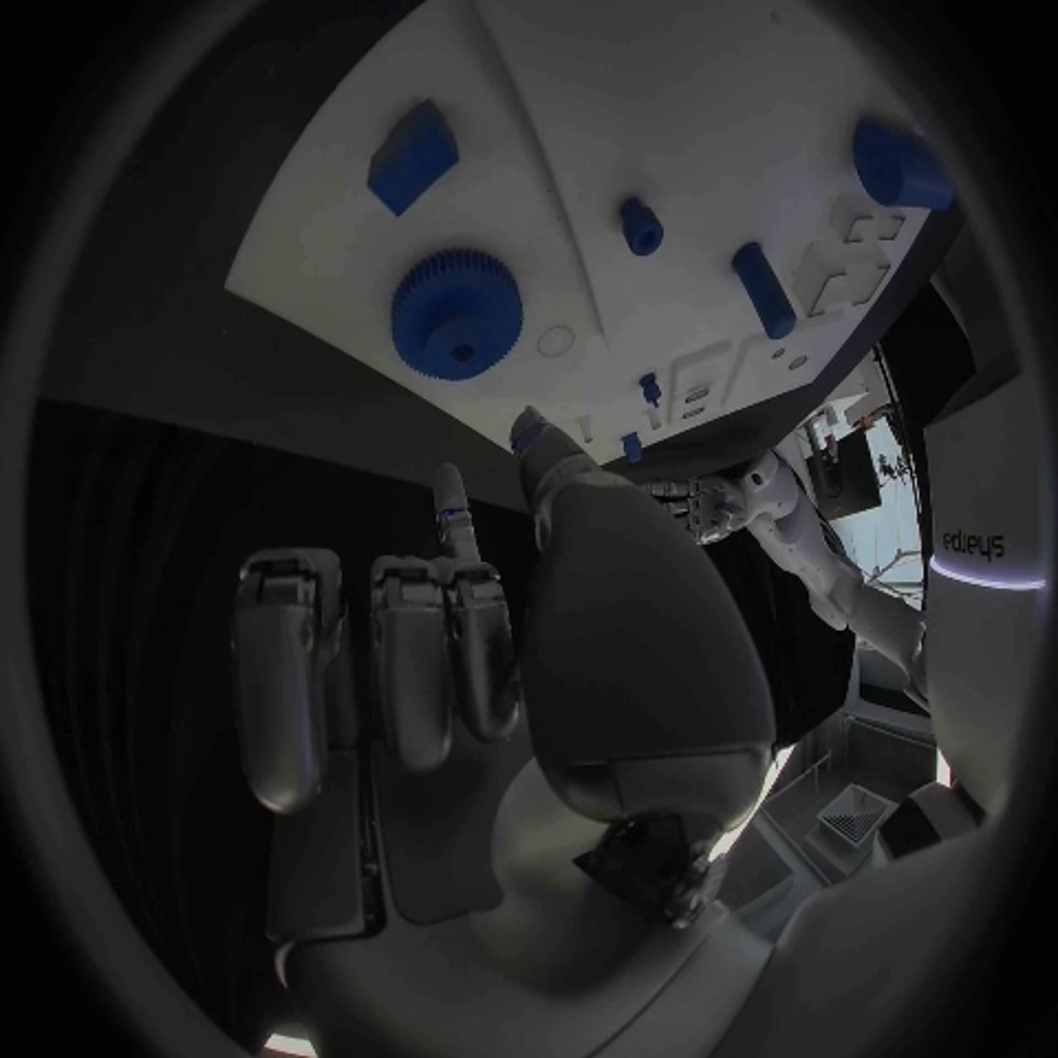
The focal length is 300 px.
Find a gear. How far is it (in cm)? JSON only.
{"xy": [459, 316], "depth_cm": 10.4}
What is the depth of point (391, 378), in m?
0.154
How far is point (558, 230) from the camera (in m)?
0.096
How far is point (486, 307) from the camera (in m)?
0.108
